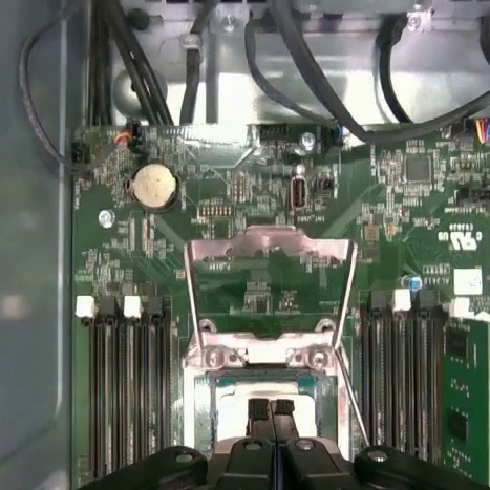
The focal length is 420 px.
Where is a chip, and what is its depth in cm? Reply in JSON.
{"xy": [419, 170], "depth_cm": 19.5}
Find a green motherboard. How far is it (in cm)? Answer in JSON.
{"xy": [425, 254], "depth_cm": 19.3}
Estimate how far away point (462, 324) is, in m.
0.171
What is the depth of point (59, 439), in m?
0.184
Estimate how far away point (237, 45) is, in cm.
21.1
